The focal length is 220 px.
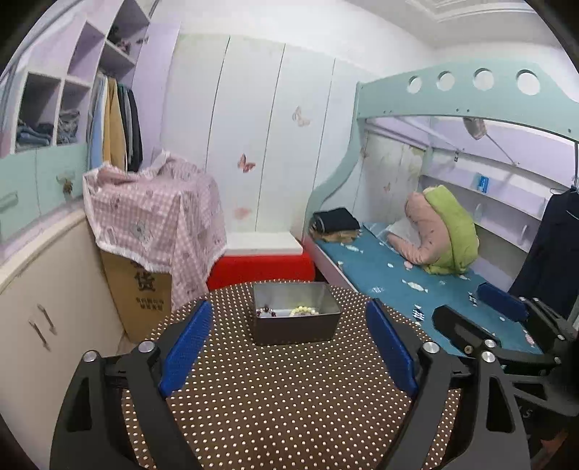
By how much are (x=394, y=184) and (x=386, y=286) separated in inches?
46.53

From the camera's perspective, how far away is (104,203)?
25.69 inches

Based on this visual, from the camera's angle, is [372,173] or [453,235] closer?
[453,235]

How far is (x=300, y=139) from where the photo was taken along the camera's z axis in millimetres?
1513

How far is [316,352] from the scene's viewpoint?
353 mm

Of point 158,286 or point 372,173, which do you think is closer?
point 158,286

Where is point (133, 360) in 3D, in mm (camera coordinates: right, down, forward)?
(-60, 45, 61)

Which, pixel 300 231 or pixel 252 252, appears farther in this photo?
pixel 300 231

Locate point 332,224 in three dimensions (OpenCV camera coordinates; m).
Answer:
(0.295, -0.128, 1.565)

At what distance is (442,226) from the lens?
50.05 inches

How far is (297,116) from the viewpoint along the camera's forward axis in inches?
56.53

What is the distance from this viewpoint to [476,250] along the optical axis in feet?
3.929

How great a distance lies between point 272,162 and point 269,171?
7.1 cm

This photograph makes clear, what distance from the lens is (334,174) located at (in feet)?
5.504

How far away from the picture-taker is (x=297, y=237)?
1.831m

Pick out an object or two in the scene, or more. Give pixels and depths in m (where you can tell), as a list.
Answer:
- blue mattress (398, 275): 1.247 m
- red bench (261, 268): 1.424 m
- grey metal tin (296, 325): 0.346 m
- round brown dotted table (275, 401): 0.256 m
- pink checked cloth (156, 217): 0.726 m
- pale yellow bead bracelet (305, 310)

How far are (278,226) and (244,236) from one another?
0.300 metres

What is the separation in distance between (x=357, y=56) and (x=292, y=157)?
110.2 centimetres
